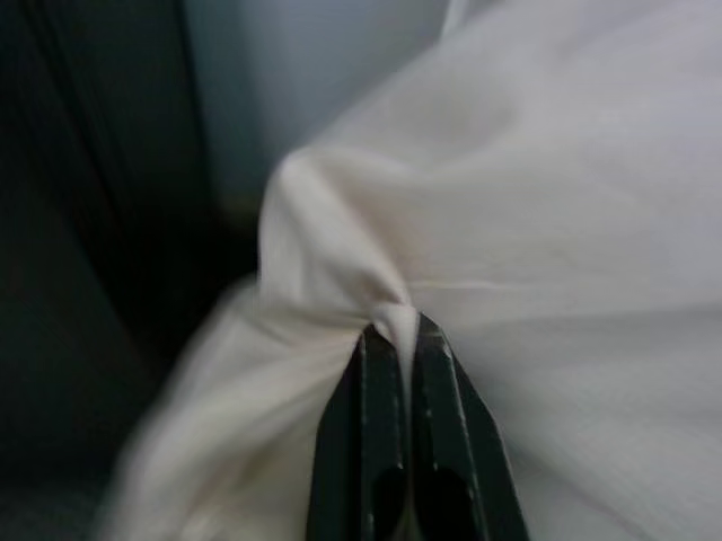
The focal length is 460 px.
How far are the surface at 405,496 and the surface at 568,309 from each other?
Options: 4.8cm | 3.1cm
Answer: 4.8cm
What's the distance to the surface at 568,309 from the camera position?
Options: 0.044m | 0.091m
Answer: 0.091m
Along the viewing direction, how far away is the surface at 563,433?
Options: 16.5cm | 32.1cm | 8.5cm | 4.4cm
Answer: 8.5cm
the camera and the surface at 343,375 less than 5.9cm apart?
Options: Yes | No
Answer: No
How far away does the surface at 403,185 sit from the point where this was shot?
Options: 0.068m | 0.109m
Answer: 0.109m
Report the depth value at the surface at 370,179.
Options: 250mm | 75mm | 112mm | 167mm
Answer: 112mm
